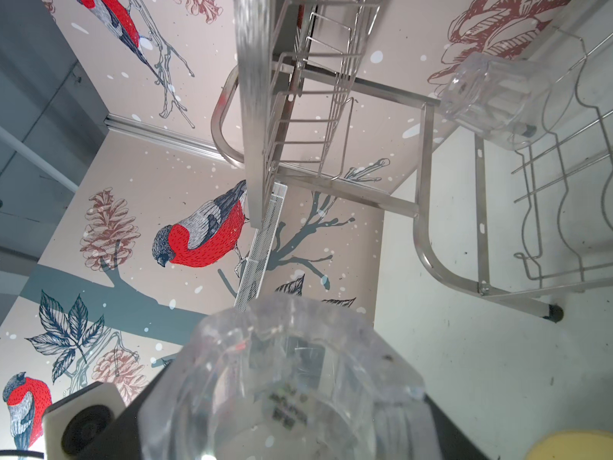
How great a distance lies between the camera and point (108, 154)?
775 mm

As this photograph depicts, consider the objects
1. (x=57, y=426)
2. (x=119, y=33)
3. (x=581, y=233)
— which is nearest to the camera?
(x=57, y=426)

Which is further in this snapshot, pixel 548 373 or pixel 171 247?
pixel 171 247

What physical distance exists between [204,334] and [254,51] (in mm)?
93

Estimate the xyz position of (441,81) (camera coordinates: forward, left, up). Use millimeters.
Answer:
(525, -259, 271)

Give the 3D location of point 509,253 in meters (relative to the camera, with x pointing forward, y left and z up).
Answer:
(0.365, -0.263, -0.028)

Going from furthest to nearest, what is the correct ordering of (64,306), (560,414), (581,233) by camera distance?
1. (64,306)
2. (581,233)
3. (560,414)

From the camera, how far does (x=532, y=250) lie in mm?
335

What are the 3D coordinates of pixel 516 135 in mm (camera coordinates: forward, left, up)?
(310, -233, 100)

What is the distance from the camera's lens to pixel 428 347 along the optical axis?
1.552 ft

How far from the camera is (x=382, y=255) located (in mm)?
760

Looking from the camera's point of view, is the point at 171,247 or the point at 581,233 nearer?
the point at 581,233

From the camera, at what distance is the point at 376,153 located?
28.83 inches

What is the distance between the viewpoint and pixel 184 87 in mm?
651

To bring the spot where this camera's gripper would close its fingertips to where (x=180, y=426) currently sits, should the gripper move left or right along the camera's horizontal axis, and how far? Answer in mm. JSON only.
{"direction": "left", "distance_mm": 26}

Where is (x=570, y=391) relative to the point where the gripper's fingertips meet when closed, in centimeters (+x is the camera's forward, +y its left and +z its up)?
(17.1, -25.4, -9.2)

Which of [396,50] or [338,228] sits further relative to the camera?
[338,228]

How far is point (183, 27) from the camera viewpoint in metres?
0.52

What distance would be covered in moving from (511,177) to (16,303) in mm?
1104

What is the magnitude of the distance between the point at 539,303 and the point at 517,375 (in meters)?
0.09

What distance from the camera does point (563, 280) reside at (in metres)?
0.30

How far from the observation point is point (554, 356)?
0.29m

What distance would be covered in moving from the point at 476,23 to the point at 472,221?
295 millimetres

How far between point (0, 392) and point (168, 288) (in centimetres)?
42.2

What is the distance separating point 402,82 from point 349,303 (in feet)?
1.77

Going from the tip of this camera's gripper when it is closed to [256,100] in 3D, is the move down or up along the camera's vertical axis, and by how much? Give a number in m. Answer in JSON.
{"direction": "up", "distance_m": 0.102}

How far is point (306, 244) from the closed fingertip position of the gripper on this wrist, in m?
0.71
